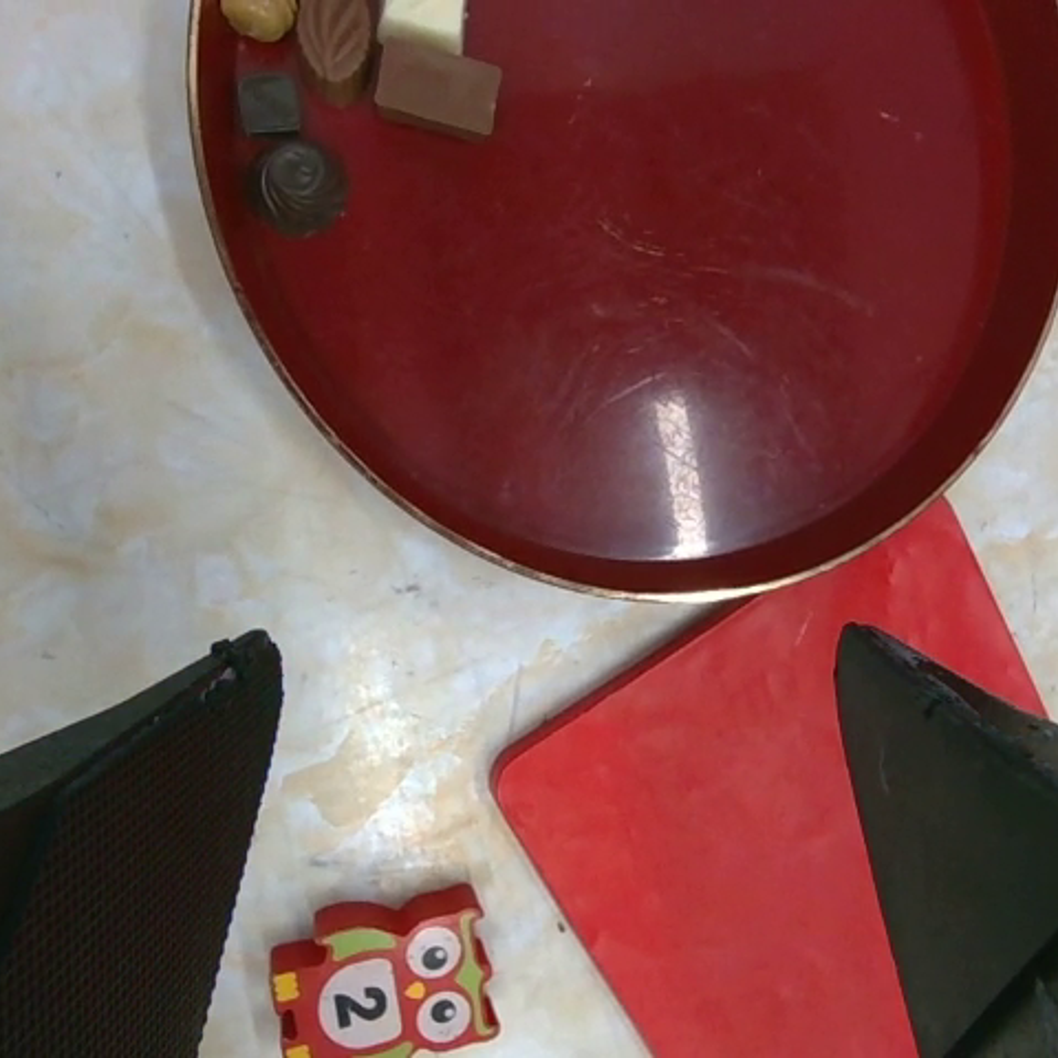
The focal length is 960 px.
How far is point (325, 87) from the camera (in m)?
0.285
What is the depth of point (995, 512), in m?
0.375
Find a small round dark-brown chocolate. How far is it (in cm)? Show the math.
Location: (298, 175)
Edge pixels: (255, 211), (343, 167)
Apparent size = √((343 - 255)² + (211 - 167)²) = 98 px
Actual size ≈ 3.0 cm
Distance = focal length · actual size / apparent size = 960 · 3.0 / 98 = 29.4 cm
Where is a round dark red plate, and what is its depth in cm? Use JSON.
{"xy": [655, 325], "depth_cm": 32.9}
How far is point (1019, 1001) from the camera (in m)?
0.090
